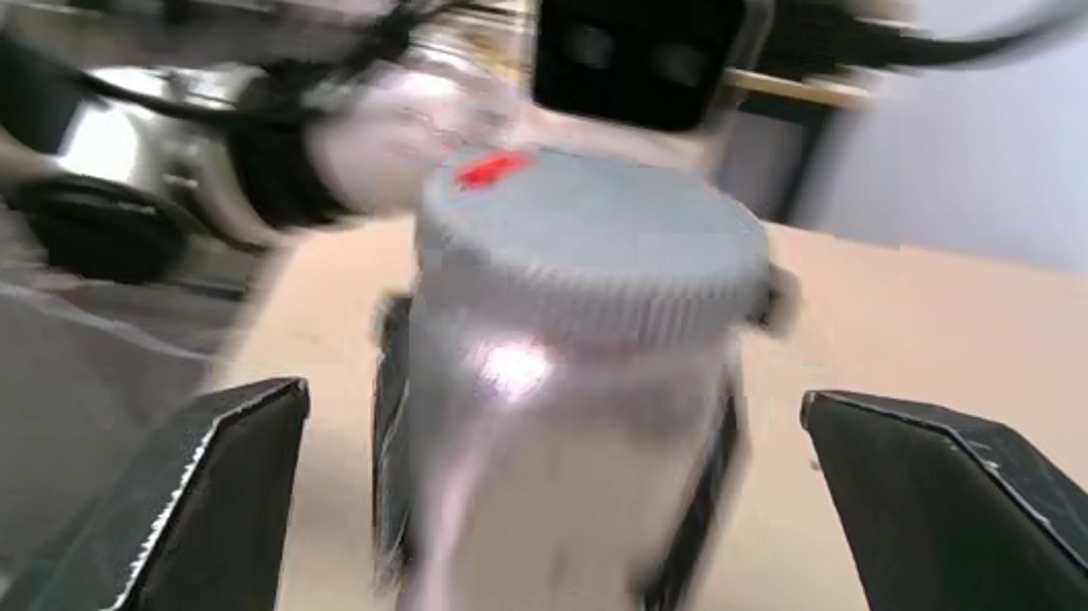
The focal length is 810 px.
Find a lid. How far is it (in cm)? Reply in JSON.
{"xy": [545, 278], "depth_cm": 8.7}
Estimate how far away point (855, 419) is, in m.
0.09
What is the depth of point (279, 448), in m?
0.09
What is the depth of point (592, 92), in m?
0.17
